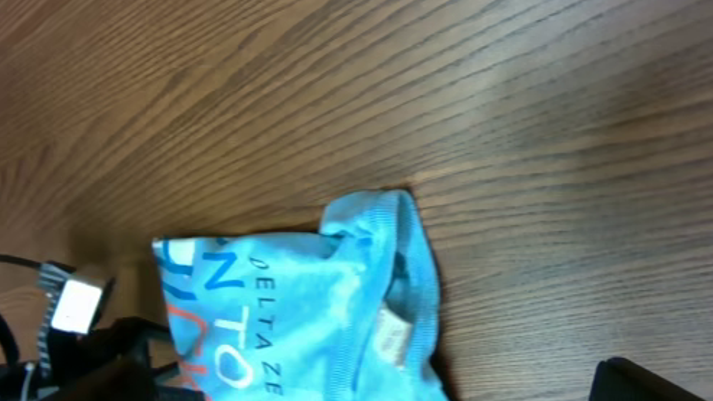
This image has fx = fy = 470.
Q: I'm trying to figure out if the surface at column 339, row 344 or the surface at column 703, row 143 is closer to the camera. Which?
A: the surface at column 703, row 143
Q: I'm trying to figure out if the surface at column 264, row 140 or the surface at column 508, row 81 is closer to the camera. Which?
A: the surface at column 508, row 81
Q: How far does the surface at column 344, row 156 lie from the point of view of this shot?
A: 30.9 centimeters
